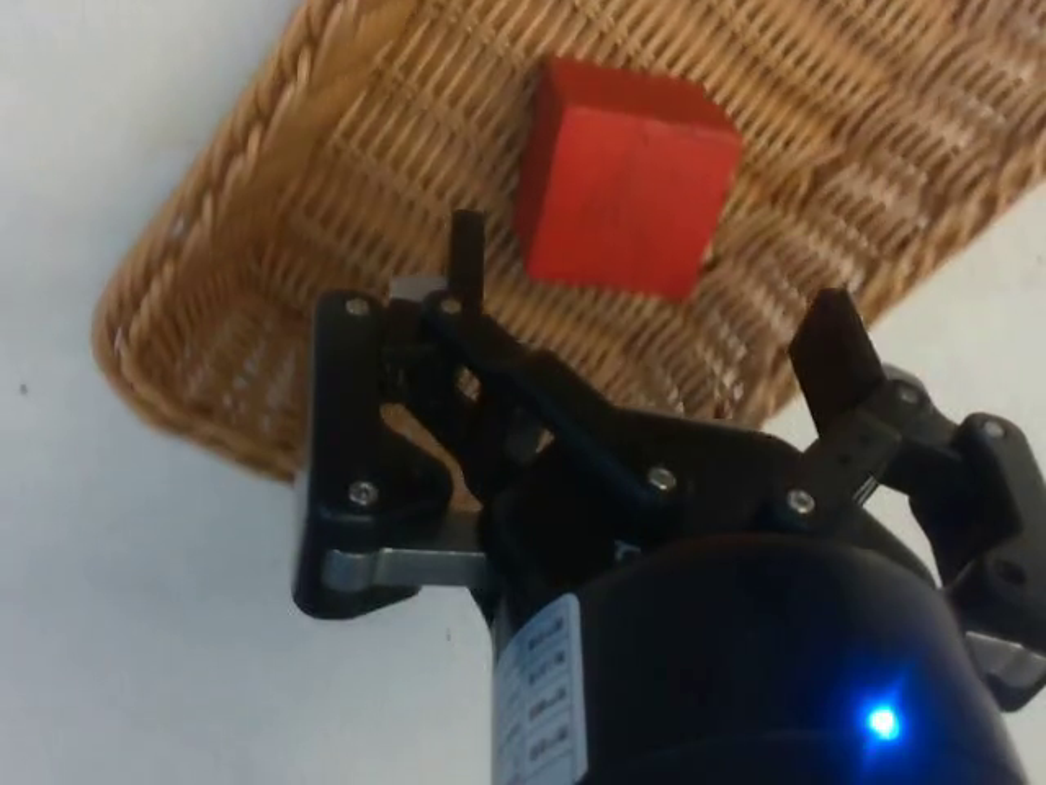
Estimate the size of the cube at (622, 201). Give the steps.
Real size ≈ 6.5 cm
Edges: (606, 289), (647, 74)
Size in pixels = √((647 − 606)² + (289 − 74)²) = 219 px
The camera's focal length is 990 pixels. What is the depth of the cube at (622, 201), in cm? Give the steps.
Distance from the camera = focal length × real size ÷ size in pixels = 990 × 6.5 ÷ 219 = 29.4 cm
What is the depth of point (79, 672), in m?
0.447
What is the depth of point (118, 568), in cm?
41.4
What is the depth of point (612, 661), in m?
0.111
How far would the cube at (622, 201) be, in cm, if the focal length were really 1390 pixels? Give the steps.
Distance from the camera = focal length × real size ÷ size in pixels = 1390 × 6.5 ÷ 219 = 41.3 cm
